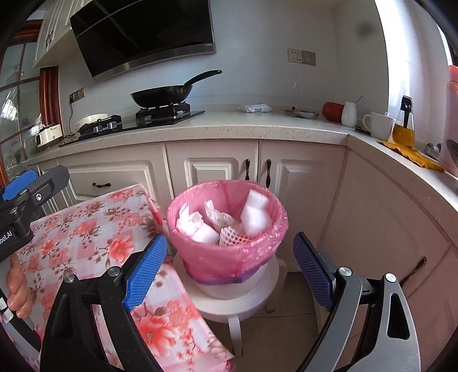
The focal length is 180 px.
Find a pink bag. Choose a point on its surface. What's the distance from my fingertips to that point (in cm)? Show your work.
Where the fingertips would meet: at (231, 237), depth ≈ 12.9 cm
Pink bag: at (210, 264), depth ≈ 26.6 cm
Forward = object depth − fingertip depth = 26.6 − 12.9 = 13.7 cm
Right of the fingertips ≈ -3.3 cm
Down from the fingertips ≈ 8.5 cm
Distance = √(forward² + right² + down²) = √(13.7² + (-3.3)² + 8.5²) = 16.5 cm
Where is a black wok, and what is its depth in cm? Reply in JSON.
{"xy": [155, 97], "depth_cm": 62.8}
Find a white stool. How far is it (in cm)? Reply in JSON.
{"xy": [231, 312], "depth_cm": 34.6}
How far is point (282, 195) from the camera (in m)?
0.582
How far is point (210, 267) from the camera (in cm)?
27.2
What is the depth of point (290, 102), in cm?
91.2
